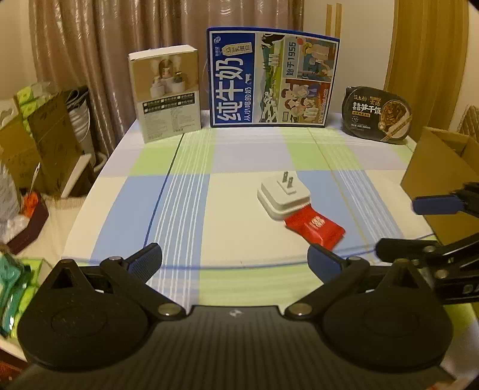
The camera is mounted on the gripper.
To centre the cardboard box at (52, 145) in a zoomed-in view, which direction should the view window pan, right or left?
Left.
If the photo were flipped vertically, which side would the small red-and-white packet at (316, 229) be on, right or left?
Right.
